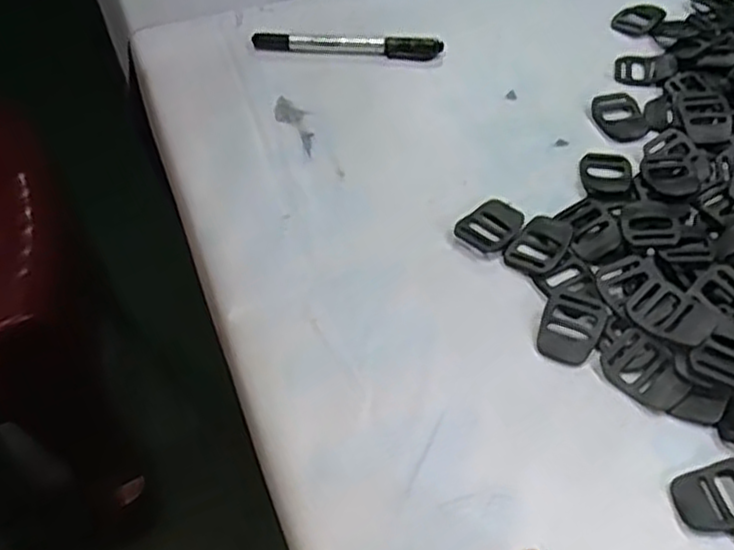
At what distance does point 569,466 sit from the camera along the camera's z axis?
331mm

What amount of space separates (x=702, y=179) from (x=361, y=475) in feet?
0.869

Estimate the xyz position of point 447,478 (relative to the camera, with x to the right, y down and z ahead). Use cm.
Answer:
(3.5, 8.9, 33.0)

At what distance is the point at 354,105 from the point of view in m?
0.494

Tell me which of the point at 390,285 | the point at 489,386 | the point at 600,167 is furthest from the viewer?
the point at 600,167

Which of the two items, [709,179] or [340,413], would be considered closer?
[340,413]

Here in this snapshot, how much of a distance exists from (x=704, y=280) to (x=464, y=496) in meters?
0.161

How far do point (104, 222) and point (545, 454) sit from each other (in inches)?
39.66

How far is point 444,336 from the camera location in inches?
14.85

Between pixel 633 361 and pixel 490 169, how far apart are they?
0.153 m

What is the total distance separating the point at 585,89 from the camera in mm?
499

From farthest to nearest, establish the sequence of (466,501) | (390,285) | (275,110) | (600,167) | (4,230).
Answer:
(4,230)
(275,110)
(600,167)
(390,285)
(466,501)

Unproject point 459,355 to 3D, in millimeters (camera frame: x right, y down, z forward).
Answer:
(45, 39, 370)

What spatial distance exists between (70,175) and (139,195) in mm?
120

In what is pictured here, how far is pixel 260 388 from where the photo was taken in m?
0.364

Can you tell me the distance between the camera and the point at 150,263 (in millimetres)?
1283

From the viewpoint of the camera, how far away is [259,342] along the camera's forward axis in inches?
15.05

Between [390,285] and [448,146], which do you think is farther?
[448,146]

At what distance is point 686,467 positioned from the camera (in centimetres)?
32.8

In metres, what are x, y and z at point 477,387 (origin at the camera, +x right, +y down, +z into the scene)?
(0.053, 0.053, 0.359)

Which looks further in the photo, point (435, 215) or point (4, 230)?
point (4, 230)

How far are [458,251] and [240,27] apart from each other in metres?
0.262

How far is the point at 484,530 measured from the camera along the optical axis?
1.031ft
